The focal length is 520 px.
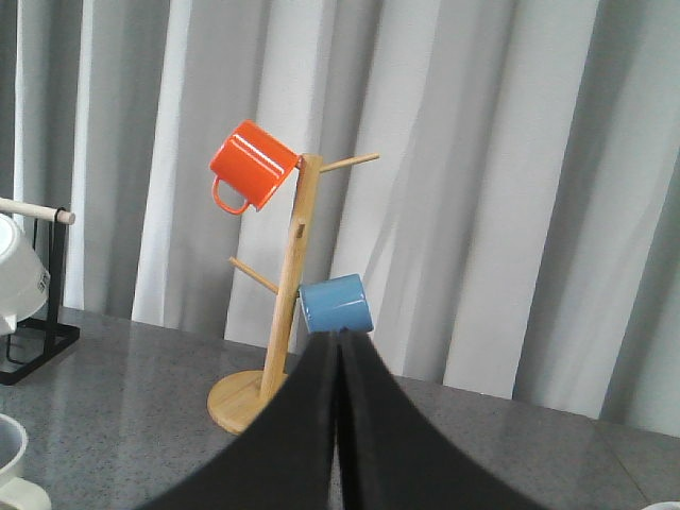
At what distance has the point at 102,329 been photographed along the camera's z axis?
0.71 m

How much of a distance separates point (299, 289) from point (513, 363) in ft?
1.09

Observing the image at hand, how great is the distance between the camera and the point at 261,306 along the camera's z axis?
2.391 feet

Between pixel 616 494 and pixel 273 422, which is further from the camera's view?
pixel 616 494

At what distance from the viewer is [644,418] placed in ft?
2.39

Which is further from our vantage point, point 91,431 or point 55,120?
point 55,120

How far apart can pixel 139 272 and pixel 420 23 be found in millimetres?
499

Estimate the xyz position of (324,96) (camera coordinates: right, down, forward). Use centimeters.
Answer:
(-1.5, -18.5, 66.2)

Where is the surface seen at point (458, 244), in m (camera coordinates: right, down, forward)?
(0.166, 0.003, 0.714)

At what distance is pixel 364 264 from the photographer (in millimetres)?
701

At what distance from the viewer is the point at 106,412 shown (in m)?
0.54

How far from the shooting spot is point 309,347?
0.10 m

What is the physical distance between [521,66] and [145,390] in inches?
22.74

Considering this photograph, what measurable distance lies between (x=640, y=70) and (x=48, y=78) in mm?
743

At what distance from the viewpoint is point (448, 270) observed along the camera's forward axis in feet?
2.37

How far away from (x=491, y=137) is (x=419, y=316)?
25.6cm

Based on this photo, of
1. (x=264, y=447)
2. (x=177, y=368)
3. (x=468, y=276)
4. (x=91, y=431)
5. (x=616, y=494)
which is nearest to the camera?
(x=264, y=447)

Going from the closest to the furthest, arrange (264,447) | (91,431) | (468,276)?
(264,447) → (91,431) → (468,276)

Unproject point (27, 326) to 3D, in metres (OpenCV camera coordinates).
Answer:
(-0.389, 0.106, 0.664)

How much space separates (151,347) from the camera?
2.246ft

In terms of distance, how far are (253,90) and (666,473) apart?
2.260 feet

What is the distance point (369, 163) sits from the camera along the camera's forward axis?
2.218 feet
